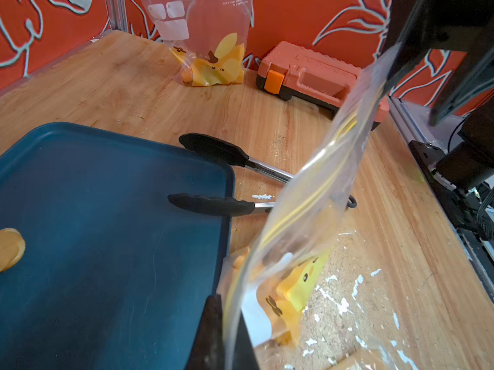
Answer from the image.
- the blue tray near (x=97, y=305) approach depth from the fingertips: 2 in.
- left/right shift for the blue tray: Left by 4 in.
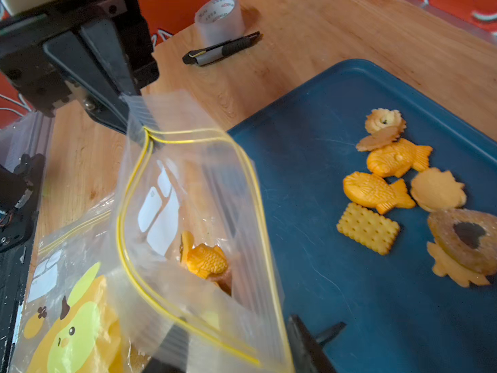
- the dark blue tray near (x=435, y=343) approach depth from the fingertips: 2 in.
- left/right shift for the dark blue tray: Right by 6 in.
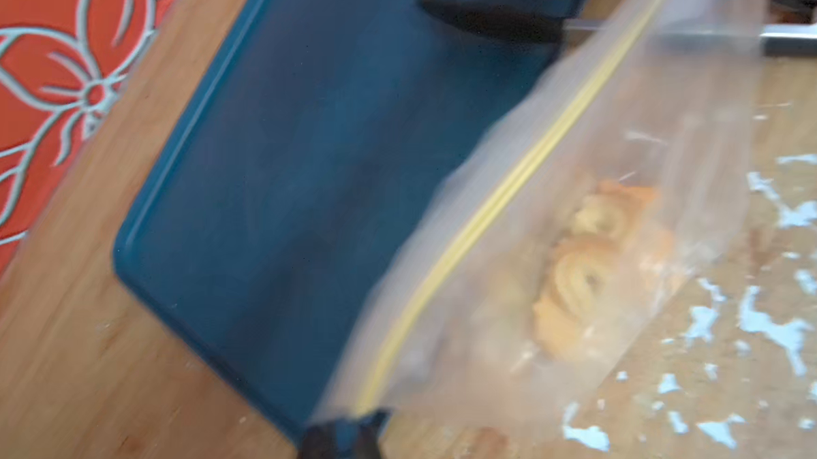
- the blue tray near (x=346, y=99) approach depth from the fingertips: 11 in.
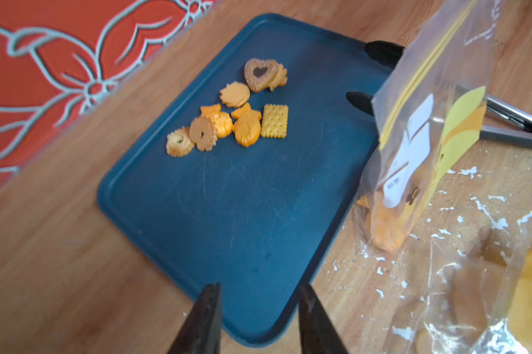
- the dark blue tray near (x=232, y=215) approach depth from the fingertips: 6 in.
